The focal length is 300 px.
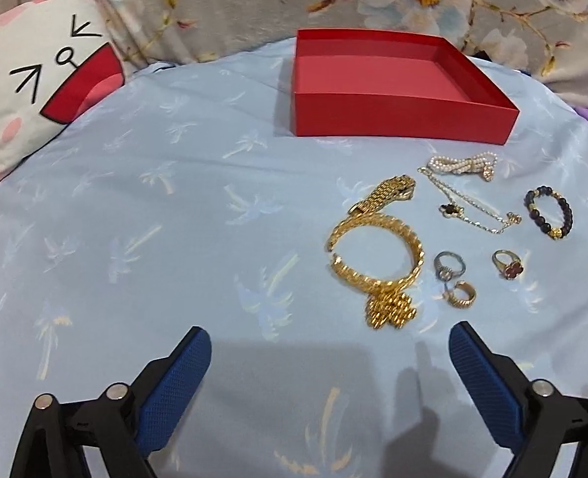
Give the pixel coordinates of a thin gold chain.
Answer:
[472, 210]

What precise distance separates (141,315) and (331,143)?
21.4 cm

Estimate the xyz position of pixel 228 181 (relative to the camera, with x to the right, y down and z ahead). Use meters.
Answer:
(-0.053, -0.046, 0.237)

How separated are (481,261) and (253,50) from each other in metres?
0.555

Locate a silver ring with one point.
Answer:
(449,264)

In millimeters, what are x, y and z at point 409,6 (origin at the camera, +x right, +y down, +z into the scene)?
(199, -432, 409)

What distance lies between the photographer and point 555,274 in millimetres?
153

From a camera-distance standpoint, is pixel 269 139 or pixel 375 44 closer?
pixel 269 139

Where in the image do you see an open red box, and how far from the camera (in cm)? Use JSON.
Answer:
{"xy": [395, 88], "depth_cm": 34.6}

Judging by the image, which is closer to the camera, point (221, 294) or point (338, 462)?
point (338, 462)

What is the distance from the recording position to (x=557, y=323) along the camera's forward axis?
128mm

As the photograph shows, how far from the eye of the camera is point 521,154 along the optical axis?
0.862ft

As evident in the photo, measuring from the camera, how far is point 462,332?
0.318 feet

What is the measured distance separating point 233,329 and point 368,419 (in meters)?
0.079

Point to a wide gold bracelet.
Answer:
(376, 258)

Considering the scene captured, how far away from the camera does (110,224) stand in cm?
20.9

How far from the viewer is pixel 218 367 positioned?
0.443 feet

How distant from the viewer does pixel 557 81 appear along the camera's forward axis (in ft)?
1.348

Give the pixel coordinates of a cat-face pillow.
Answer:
(25, 91)

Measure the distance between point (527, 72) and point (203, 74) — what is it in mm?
672

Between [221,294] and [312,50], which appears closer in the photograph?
[221,294]

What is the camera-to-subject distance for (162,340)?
14.5 centimetres

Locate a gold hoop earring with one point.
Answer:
(461, 294)
